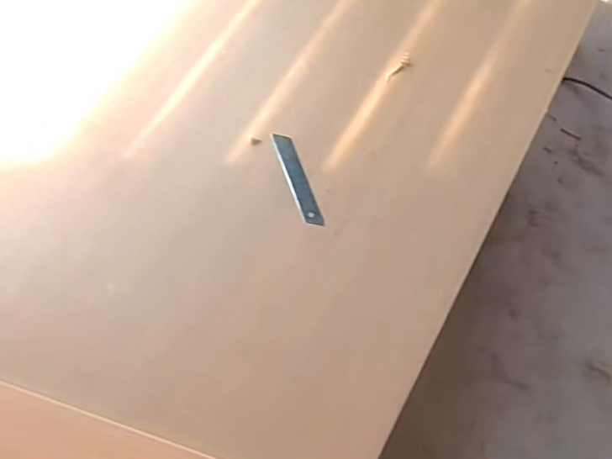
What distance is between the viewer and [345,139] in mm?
530

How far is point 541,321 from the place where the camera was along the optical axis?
1.290 m

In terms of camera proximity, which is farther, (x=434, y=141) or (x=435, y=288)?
(x=434, y=141)

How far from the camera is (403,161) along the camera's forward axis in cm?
52.5

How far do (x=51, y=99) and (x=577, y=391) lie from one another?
1.247 meters

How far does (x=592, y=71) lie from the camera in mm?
1683

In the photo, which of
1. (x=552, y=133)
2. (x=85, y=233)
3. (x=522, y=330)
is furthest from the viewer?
(x=552, y=133)

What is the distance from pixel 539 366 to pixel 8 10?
124.0 cm

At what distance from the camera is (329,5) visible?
0.580m

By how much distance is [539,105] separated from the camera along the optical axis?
55.3cm

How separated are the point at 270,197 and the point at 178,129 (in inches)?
4.40

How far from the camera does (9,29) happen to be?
564 millimetres

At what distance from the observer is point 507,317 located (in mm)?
1336

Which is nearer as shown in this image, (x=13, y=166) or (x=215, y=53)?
(x=13, y=166)

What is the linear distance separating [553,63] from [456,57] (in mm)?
103

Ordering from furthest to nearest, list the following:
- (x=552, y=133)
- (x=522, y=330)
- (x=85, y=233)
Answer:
(x=552, y=133)
(x=522, y=330)
(x=85, y=233)

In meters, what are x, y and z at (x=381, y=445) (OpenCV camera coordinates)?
(0.061, 0.176, 0.437)

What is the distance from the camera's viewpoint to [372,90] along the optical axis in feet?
1.802

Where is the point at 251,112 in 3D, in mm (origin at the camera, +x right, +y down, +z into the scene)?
(-53, -115, 527)

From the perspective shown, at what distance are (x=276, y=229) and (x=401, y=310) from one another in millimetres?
133

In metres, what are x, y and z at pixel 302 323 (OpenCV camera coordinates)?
(-0.003, 0.083, 0.474)

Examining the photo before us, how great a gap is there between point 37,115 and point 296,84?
313mm
